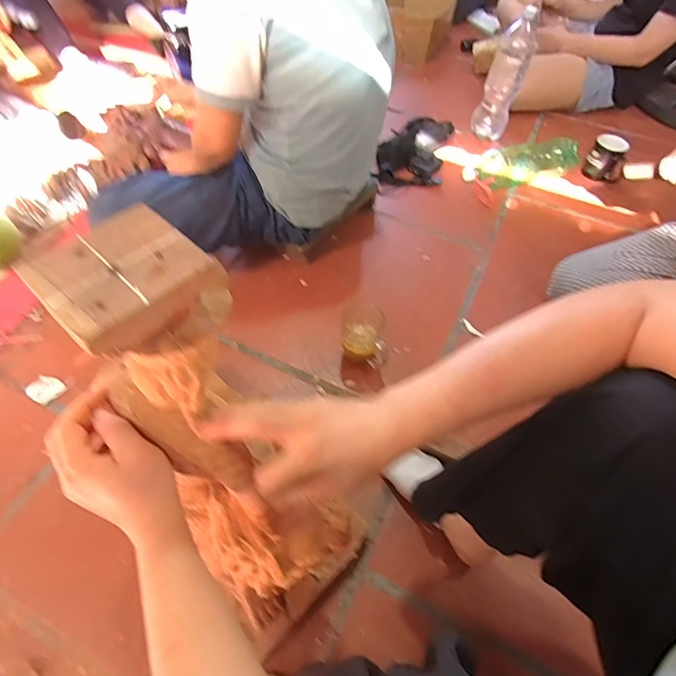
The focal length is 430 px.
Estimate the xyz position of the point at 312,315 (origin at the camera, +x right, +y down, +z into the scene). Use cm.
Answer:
(-5.5, -4.8, 90.4)

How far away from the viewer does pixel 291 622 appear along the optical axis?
0.565m

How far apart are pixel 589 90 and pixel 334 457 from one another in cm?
170.8

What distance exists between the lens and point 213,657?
0.891ft

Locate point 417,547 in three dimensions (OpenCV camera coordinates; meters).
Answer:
(0.123, 0.323, 0.660)

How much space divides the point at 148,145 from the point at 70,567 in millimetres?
926

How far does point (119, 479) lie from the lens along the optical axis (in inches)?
12.49

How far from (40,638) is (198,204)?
27.41 inches

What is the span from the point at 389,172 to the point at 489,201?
0.939 feet

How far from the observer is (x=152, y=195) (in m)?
0.731

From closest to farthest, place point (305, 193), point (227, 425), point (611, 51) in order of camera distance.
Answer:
1. point (227, 425)
2. point (305, 193)
3. point (611, 51)

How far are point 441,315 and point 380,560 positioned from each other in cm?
50.0

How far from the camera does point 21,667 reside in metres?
0.548

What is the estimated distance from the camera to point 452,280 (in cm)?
98.4

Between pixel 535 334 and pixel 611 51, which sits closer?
pixel 535 334

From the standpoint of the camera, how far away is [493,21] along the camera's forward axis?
5.749ft

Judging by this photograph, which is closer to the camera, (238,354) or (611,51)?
(238,354)

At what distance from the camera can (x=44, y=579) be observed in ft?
2.000

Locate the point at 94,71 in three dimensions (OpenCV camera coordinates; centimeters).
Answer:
(-81.4, -89.3, 140.3)

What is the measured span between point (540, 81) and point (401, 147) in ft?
2.230

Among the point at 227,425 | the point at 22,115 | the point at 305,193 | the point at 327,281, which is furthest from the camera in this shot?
the point at 22,115

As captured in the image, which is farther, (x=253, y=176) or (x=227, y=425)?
(x=253, y=176)

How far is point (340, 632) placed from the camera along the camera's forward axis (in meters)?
0.589
